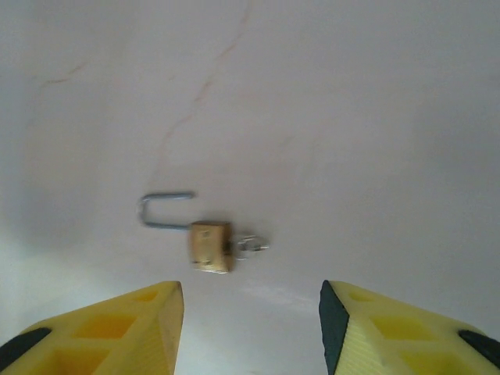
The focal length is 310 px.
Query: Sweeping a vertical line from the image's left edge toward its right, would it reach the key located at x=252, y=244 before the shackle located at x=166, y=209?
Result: No.
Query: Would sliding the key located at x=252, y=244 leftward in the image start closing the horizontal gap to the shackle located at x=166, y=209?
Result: Yes.
